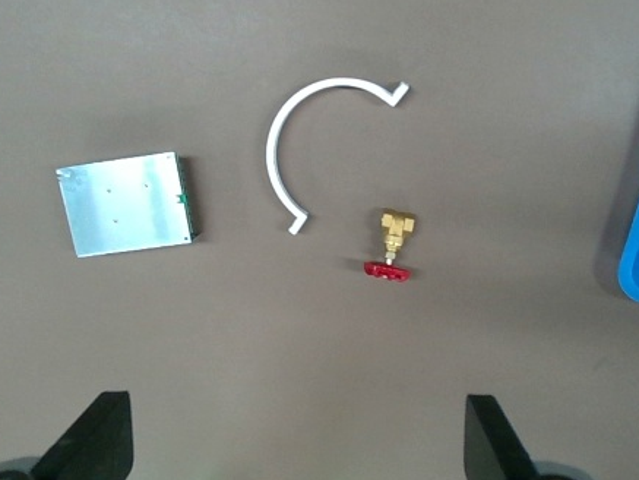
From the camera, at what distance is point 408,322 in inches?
25.92

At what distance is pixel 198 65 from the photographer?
600 mm

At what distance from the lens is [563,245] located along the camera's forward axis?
62.5 centimetres

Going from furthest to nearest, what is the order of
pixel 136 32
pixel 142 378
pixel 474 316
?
pixel 142 378 > pixel 474 316 > pixel 136 32

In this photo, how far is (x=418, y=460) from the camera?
0.702m

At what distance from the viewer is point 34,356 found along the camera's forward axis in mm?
695

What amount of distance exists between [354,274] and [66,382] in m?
0.376

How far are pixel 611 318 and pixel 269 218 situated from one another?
0.407m

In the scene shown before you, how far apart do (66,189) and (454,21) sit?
44.5 cm

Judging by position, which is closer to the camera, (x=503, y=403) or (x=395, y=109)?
(x=395, y=109)

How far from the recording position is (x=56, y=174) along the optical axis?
2.097 ft

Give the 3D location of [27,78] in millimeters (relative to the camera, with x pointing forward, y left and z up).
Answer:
(614, 319, 176)

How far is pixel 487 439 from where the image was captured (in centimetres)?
12.7

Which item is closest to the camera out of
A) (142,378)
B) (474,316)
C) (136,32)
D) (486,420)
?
(486,420)

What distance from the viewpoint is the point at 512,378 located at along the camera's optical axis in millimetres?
668

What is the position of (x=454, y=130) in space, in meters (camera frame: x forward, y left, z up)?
(0.601, -0.145, 0.117)

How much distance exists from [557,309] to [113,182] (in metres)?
0.511

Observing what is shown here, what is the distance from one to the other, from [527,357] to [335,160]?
12.61 inches

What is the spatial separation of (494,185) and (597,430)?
0.328 meters

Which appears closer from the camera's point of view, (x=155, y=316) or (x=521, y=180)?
(x=521, y=180)

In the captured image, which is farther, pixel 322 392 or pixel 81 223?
pixel 322 392

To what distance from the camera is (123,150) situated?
0.628m

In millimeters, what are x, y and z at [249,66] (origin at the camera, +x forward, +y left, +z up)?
(597, 75, 185)
